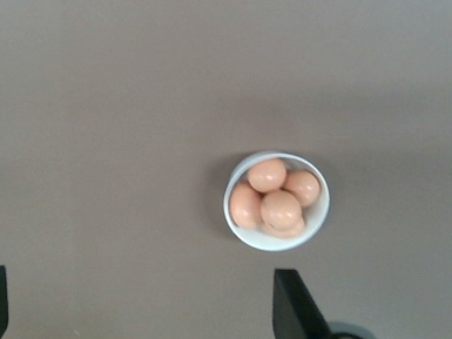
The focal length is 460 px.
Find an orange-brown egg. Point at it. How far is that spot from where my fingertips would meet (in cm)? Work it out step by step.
Where the fingertips would meet: at (144, 278), depth: about 16.4 cm
Orange-brown egg: at (303, 184), depth: about 50.6 cm
Forward = object depth - fingertip depth = 50.6 - 16.4 = 34.2 cm
Right of the fingertips: about 15.5 cm
Down from the fingertips: about 2.0 cm
Straight-line distance = sqrt(forward^2 + right^2 + down^2) = sqrt(34.2^2 + 15.5^2 + 2.0^2) = 37.6 cm
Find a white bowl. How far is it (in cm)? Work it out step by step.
Location: (316, 214)
Edges: (223, 201), (329, 201)
Span in pixels = 329 - 223 = 106 px
Actual span: about 12.0 cm
Depth = focal length * actual span / span in pixels = 460 * 12.0 / 106 = 52.1 cm
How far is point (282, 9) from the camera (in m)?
0.503
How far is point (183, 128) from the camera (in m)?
0.533
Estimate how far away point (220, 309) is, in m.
0.592
